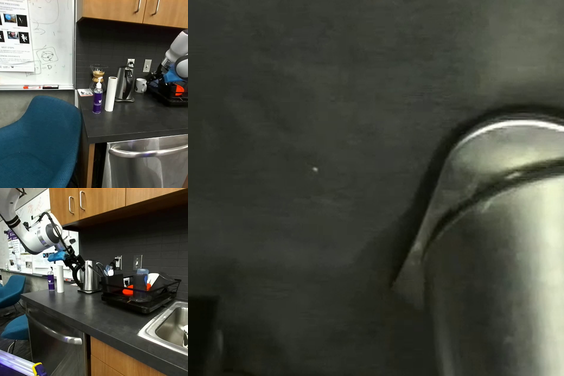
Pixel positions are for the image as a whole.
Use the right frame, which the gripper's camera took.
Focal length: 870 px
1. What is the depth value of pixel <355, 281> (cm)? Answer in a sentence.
From the viewpoint of this photo, pixel <355, 281> is 45.9 centimeters away.
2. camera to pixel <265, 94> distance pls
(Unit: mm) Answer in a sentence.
The distance between the lens and pixel <265, 94> is 362 millimeters.
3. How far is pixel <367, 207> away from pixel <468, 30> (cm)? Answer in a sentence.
The vector from pixel <367, 207> to pixel <468, 30> has a length of 11.2 centimeters.
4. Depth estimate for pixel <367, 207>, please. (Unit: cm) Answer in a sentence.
In camera coordinates, pixel <367, 207> has a depth of 41.5 centimeters.
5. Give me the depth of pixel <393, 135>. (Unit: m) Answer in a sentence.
Measured from the camera, pixel <393, 135> is 0.379 meters away.
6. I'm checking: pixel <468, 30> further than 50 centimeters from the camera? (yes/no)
No
